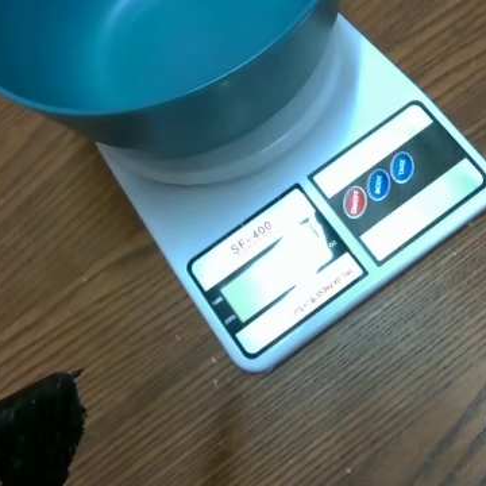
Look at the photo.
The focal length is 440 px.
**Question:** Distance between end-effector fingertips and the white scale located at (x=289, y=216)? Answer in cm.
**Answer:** 12.5 cm

